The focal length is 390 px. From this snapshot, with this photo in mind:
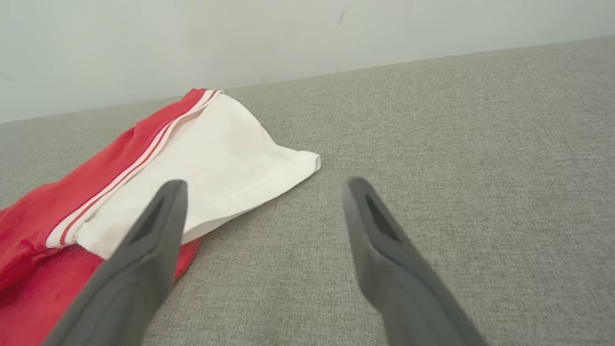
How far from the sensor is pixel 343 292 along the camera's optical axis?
161mm

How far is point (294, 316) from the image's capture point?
0.157 m

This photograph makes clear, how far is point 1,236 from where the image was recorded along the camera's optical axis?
0.657ft

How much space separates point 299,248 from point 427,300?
0.107 m

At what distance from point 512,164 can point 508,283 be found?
0.228 feet

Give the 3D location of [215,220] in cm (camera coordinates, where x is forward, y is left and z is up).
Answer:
(18.7, 4.4, -2.3)

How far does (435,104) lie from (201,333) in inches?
7.54

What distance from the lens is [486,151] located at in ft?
0.691

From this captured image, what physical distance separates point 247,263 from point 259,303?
0.067 feet

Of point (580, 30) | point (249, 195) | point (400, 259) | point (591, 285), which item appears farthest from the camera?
point (580, 30)

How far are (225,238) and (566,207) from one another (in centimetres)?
15.2

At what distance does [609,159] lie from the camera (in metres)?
0.192

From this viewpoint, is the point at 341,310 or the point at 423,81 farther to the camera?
the point at 423,81

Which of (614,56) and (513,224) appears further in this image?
(614,56)

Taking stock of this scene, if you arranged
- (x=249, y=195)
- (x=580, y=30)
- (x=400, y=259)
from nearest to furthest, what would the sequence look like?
(x=400, y=259), (x=249, y=195), (x=580, y=30)

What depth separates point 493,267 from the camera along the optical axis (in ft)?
0.525

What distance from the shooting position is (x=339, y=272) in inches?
6.58

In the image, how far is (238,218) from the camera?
19.7 cm

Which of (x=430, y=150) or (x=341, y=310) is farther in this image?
(x=430, y=150)

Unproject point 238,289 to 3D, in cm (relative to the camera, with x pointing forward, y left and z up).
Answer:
(16.8, 2.9, -4.9)

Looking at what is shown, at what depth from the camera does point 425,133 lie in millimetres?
230

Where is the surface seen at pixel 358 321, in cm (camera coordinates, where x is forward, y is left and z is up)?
(15.2, -1.9, -5.5)

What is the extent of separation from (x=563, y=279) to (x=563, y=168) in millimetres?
64
